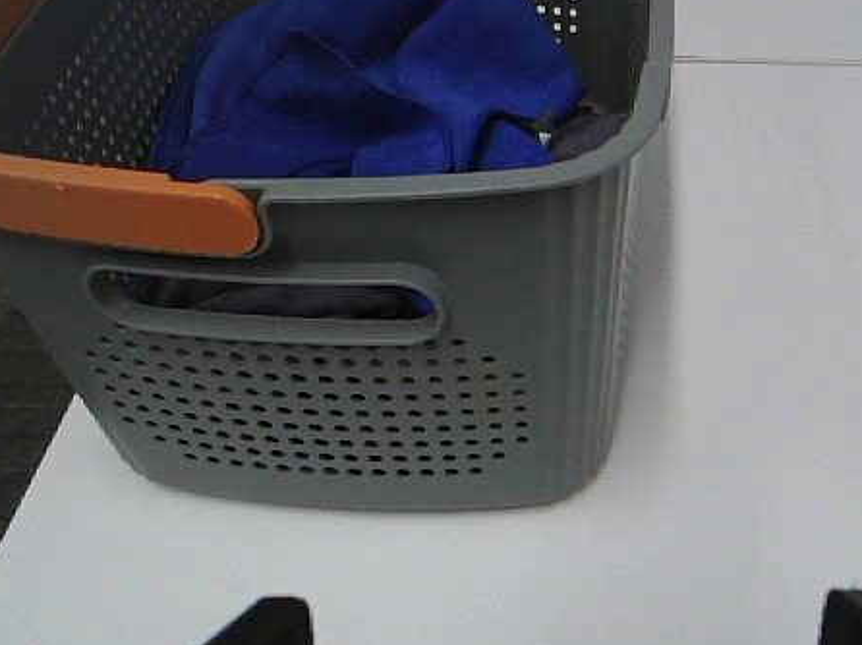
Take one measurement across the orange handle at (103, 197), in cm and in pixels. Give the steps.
Real size ≈ 2.5 cm
Endpoints: (98, 244), (108, 166)
Apparent size = √((108 - 98)² + (244 - 166)²) = 79 px
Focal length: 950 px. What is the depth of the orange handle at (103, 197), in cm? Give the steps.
Distance = focal length × real size / apparent size = 950 × 2.5 / 79 = 30.1 cm
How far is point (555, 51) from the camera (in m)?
0.56
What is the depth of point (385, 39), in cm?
53.0
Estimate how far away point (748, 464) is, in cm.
45.0
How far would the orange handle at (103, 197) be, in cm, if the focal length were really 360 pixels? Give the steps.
Distance = focal length × real size / apparent size = 360 × 2.5 / 79 = 11.4 cm
